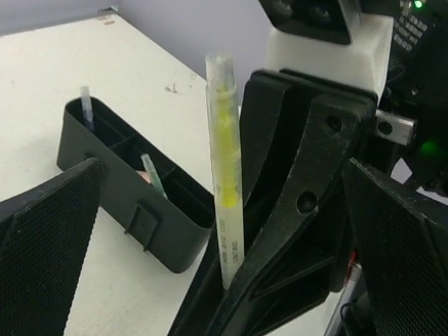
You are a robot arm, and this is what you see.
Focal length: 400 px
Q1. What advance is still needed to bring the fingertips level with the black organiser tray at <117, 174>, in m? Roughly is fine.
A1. ~0.19 meters

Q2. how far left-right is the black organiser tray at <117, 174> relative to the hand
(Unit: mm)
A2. Left 137 millimeters

